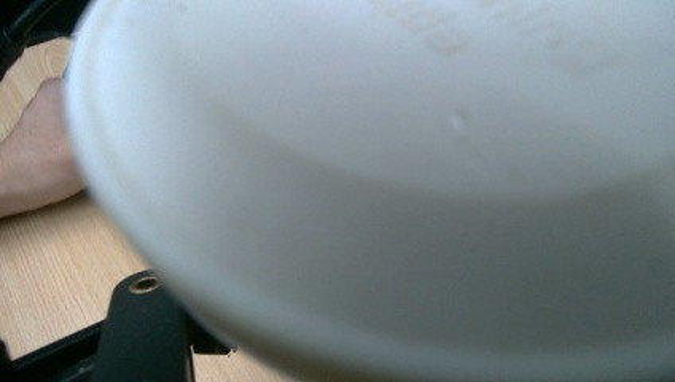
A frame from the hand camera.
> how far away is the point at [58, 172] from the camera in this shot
22.4 centimeters
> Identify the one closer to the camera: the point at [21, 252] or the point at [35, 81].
The point at [21, 252]
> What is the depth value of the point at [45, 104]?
23.0 centimeters
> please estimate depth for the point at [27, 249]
22.5 centimeters
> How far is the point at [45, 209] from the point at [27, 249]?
3.1 centimeters
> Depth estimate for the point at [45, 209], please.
24.2 centimeters
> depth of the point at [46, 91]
23.4 centimeters
